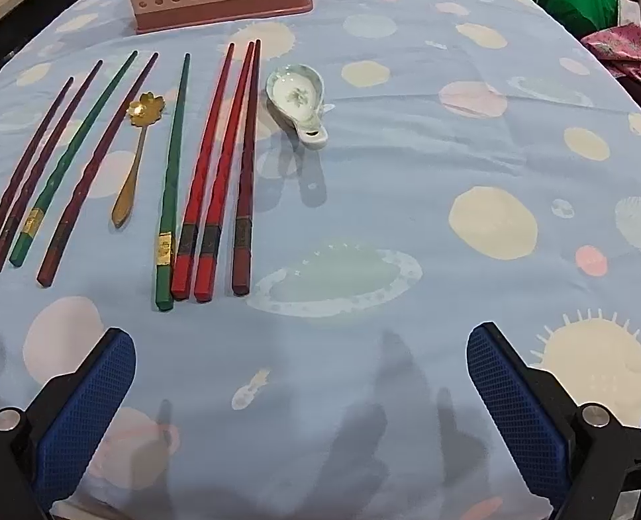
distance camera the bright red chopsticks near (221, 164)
22.1 cm.
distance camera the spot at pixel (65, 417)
7.0 cm.
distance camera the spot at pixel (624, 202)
19.7 cm.
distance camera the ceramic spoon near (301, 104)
25.0 cm.
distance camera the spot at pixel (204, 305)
17.5 cm.
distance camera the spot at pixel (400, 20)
32.6 cm.
